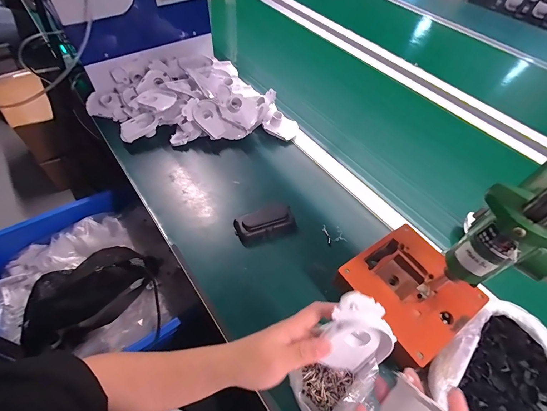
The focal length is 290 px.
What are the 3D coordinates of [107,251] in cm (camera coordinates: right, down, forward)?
(-36.6, 10.1, 63.2)

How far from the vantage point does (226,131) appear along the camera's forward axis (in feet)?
2.048

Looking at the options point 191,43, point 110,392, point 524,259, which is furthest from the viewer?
point 191,43

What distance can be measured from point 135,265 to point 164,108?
343 millimetres

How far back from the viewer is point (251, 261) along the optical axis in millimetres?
495

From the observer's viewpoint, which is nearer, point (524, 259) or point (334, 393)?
point (524, 259)

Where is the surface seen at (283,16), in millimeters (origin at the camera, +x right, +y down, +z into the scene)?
(48, -917, 1393)

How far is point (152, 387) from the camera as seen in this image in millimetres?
301

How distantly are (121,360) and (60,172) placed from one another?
1.294 m

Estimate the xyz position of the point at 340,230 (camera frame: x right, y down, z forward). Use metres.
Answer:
(0.123, 0.046, 0.527)

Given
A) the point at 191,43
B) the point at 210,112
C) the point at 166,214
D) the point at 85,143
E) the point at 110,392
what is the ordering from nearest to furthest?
the point at 110,392 → the point at 166,214 → the point at 210,112 → the point at 191,43 → the point at 85,143

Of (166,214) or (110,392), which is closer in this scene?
(110,392)

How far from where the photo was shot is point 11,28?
1287 millimetres

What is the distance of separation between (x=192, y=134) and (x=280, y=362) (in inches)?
20.03

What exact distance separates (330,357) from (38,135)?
1357mm

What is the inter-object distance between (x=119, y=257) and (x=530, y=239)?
671 mm

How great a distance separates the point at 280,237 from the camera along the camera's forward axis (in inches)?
20.25

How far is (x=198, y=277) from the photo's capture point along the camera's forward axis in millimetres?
482

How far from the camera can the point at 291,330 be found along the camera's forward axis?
0.278 metres

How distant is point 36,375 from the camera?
0.270 m

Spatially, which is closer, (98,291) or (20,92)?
(98,291)

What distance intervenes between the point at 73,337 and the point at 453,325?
25.43 inches

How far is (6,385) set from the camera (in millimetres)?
244
